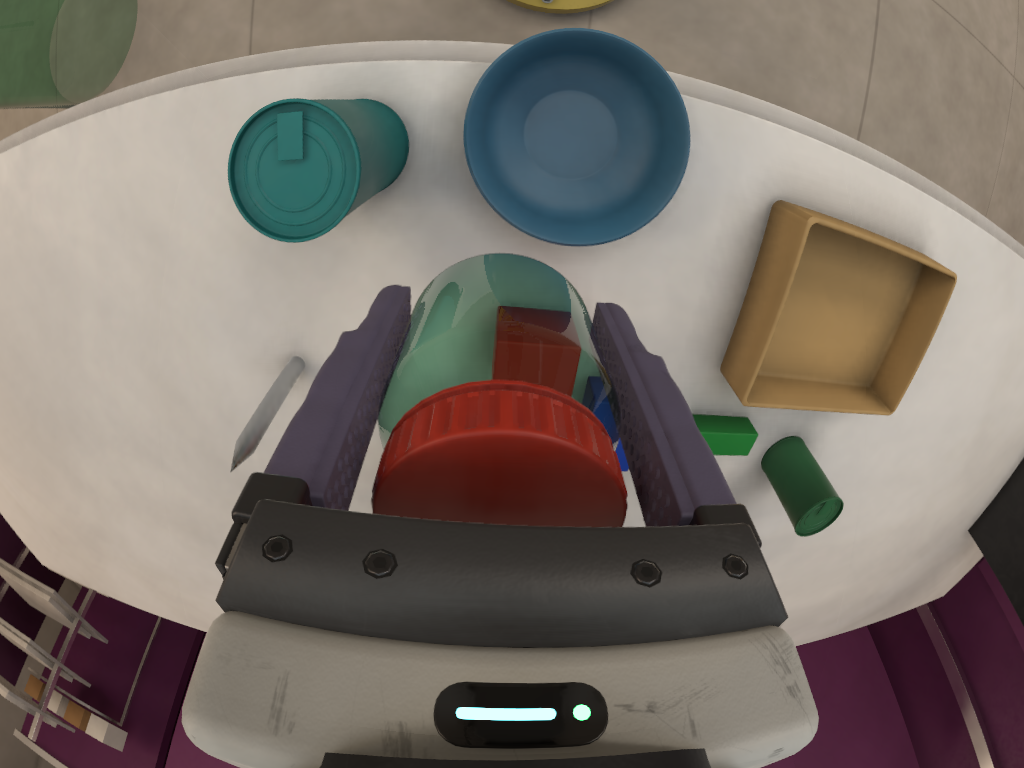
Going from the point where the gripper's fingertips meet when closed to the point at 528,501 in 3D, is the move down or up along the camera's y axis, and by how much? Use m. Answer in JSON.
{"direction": "down", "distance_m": 0.051}

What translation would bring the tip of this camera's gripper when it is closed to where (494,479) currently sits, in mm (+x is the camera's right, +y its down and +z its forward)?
(0, 45, -78)

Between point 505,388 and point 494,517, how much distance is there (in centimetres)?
2.8

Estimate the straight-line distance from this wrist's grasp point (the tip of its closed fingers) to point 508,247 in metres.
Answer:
0.180

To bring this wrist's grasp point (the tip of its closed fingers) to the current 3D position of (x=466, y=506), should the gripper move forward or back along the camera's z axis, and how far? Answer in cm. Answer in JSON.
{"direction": "back", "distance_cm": 7.4}

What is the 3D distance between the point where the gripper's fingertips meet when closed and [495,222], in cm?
17.8

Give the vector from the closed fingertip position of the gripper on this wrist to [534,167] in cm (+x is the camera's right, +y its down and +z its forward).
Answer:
(1.9, -12.3, 12.1)

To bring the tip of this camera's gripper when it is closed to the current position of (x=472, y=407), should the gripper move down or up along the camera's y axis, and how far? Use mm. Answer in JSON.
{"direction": "down", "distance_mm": 31}

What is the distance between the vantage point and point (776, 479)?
1.420ft

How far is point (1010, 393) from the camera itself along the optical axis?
0.429 meters

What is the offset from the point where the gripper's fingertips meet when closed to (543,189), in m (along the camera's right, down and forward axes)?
(0.025, -0.108, 0.126)

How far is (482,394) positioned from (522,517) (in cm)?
2.9

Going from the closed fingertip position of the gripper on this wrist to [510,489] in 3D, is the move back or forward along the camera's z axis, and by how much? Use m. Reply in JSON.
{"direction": "back", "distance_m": 0.076}

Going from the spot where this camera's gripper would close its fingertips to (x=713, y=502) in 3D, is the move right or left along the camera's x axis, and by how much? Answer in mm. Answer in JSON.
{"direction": "right", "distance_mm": 45}

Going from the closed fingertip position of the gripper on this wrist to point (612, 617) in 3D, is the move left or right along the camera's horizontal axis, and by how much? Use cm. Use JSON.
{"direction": "right", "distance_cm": 1.7}

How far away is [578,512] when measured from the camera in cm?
9.5

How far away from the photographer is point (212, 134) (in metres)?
0.261

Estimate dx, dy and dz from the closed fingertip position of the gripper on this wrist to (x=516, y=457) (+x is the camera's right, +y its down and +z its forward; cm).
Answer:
(0.4, 4.0, -8.2)

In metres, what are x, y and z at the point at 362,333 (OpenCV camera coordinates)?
(-0.043, -0.015, 0.125)

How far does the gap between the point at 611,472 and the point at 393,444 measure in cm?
4.5
